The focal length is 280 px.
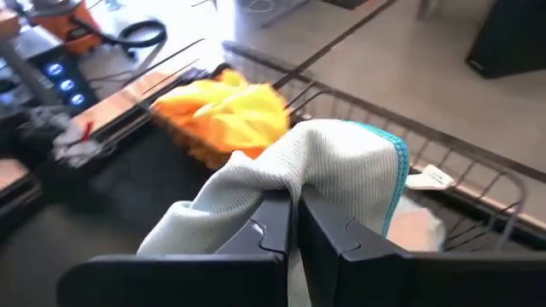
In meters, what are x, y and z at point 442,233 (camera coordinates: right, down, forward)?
(0.240, 0.115, 0.387)

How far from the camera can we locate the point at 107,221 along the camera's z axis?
0.452 meters

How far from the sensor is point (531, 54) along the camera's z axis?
1787 millimetres

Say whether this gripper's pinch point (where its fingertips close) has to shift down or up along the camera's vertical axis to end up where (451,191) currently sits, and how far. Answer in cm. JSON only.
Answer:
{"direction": "down", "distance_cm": 4.3}

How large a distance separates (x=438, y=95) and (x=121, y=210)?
199.8 cm

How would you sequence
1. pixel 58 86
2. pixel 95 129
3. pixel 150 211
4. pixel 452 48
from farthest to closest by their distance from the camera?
1. pixel 452 48
2. pixel 58 86
3. pixel 95 129
4. pixel 150 211

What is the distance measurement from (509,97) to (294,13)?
1.964m

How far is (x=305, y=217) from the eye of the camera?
0.288 ft

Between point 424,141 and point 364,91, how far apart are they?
0.546 metres

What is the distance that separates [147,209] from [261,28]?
2.523 m

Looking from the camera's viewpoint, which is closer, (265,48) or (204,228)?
(204,228)

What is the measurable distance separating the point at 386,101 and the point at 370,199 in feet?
6.285

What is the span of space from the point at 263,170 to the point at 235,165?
0.011 m

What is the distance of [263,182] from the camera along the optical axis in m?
0.098

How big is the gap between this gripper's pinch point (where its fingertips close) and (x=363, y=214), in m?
0.027

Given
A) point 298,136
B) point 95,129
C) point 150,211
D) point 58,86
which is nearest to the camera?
point 298,136

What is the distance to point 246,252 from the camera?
5.9 centimetres

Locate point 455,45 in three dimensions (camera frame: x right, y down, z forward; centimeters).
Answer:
(148.0, -85.0, 220.8)

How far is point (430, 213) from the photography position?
0.388m

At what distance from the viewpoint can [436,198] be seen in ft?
1.414

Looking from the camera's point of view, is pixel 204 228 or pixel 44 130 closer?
pixel 204 228

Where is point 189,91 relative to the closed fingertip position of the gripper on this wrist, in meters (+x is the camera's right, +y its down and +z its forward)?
(-0.144, -0.116, 0.344)

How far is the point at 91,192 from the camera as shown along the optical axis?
494 millimetres

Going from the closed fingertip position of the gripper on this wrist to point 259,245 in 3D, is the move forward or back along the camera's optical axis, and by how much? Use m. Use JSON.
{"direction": "back", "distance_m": 0.047}

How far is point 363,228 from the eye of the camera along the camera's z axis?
0.231 ft

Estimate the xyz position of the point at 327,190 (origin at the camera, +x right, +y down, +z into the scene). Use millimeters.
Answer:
(21, 15, 106)

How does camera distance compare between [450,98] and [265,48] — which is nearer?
[450,98]
